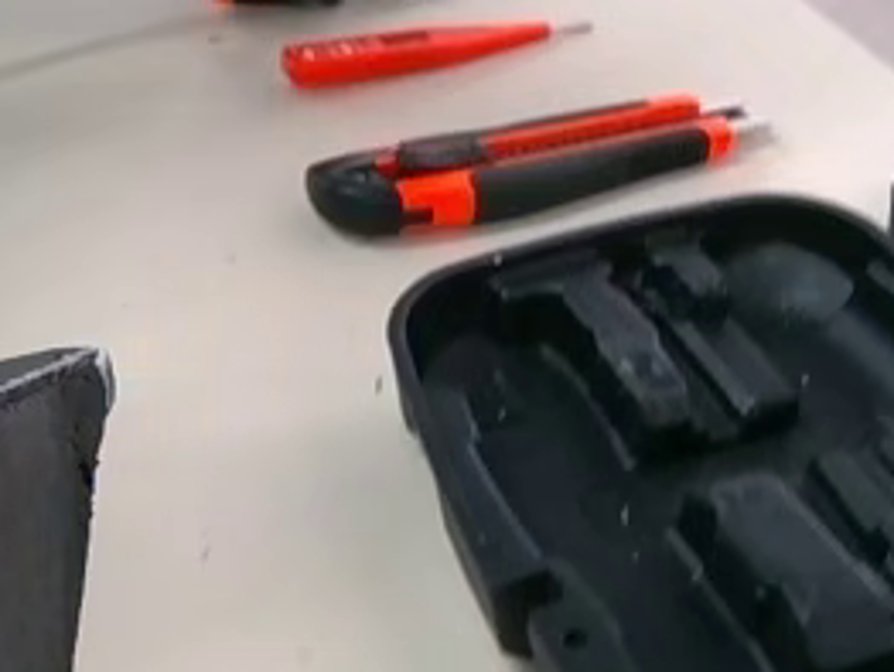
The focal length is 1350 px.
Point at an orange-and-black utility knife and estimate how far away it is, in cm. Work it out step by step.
Position in the image: (479, 175)
Edge pixels: (314, 206), (764, 125)
Apparent size = √((764 − 314)² + (206 − 125)²) = 457 px
True size ≈ 14.6 cm
Depth = focal length × true size / apparent size = 1350 × 14.6 / 457 = 43.1 cm
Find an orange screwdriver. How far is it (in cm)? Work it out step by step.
Position in the image: (329, 63)
Edge pixels: (284, 68), (592, 30)
Apparent size = √((592 − 284)² + (68 − 30)²) = 310 px
True size ≈ 11.2 cm
Depth = focal length × true size / apparent size = 1350 × 11.2 / 310 = 48.8 cm
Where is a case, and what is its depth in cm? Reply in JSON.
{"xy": [670, 411], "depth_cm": 29.9}
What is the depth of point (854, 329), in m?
0.333
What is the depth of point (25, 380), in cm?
8.8
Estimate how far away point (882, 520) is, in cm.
27.0
